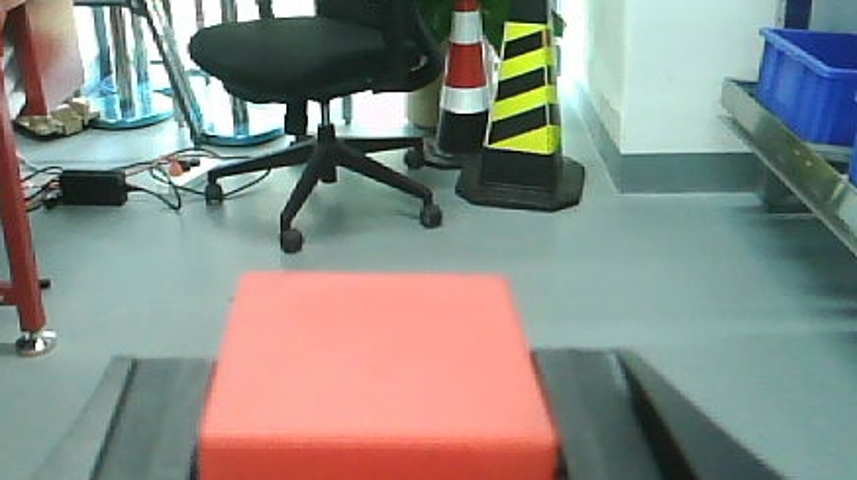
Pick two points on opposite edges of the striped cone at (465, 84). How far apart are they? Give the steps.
True size ≈ 44.8 cm
Edge pixels: (450, 167), (480, 9)
Size in the image = sqrt((480 - 450)^2 + (167 - 9)^2) = 161 px
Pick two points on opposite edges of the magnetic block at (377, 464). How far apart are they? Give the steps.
True size ≈ 3.0 cm
Edge pixels: (201, 464), (555, 464)
Size in the image = 555 - 201 = 354 px
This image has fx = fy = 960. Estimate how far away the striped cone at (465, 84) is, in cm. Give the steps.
Depth = focal length * true size / size in the image = 960 * 44.8 / 161 = 267.1 cm
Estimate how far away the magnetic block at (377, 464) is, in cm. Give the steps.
Depth = focal length * true size / size in the image = 960 * 3.0 / 354 = 8.1 cm
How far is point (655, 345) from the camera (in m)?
1.85
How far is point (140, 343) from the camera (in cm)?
194.8
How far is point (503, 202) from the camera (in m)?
2.45
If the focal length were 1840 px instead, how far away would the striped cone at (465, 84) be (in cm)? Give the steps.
Depth = focal length * true size / size in the image = 1840 * 44.8 / 161 = 512.0 cm
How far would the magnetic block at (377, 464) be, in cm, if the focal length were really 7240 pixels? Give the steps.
Depth = focal length * true size / size in the image = 7240 * 3.0 / 354 = 61.4 cm
